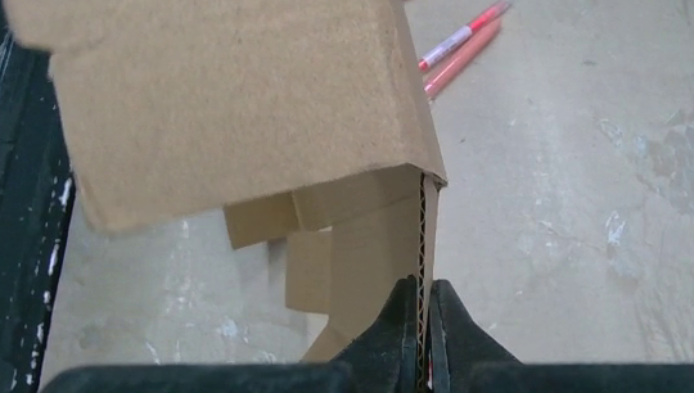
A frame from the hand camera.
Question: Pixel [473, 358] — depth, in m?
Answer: 0.088 m

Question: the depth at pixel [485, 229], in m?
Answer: 0.363 m

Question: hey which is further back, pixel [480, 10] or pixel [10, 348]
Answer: Pixel [480, 10]

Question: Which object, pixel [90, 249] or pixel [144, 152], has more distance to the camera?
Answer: Pixel [90, 249]

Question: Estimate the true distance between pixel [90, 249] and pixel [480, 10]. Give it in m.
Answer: 0.331 m

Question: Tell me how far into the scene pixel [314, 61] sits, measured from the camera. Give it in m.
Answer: 0.086 m

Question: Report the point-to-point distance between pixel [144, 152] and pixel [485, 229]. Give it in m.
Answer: 0.306 m

